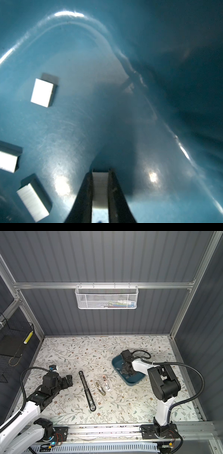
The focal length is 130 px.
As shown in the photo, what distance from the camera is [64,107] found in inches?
3.49

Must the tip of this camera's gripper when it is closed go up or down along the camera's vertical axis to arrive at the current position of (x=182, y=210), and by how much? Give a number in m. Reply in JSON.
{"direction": "down", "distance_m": 0.023}

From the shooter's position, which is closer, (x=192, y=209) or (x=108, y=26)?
(x=108, y=26)

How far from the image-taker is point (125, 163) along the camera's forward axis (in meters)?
0.097

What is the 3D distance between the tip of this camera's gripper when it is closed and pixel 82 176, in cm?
1.4

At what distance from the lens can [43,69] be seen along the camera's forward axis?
8.4cm

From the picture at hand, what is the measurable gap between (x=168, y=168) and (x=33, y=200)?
104 millimetres

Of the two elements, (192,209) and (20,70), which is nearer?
(20,70)

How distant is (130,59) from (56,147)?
8.0 cm

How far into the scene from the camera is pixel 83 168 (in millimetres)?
96

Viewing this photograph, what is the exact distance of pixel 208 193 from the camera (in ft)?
0.326

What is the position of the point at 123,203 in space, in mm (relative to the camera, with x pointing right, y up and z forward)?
(6, -44, 66)

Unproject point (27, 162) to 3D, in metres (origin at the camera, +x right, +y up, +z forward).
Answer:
(-0.066, -0.037, 0.092)

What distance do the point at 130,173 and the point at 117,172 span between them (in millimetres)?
10

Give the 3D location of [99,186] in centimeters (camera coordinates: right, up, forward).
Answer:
(-0.9, -4.8, 8.8)

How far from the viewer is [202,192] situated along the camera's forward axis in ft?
0.337

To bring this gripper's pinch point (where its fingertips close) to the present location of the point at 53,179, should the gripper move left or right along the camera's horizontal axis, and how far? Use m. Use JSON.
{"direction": "left", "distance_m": 0.036}

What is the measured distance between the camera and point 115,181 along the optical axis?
8.3 cm

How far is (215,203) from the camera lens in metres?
0.100

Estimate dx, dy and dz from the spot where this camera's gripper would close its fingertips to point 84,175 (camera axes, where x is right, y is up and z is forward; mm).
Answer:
(-12, 2, 2)

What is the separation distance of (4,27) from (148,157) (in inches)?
5.03

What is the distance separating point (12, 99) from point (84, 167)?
0.235ft

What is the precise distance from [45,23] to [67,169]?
0.325ft

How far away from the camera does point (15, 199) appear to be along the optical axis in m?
0.095
